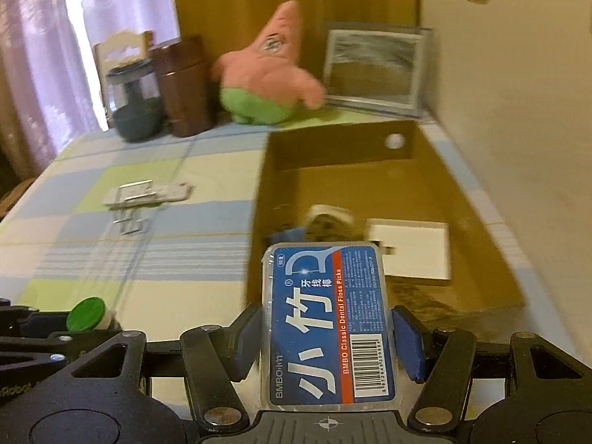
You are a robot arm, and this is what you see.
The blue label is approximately 4.2 cm in width.
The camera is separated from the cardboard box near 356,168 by 51.4 cm.
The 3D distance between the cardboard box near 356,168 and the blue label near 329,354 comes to 41.6 cm.
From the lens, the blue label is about 12.0 cm away.
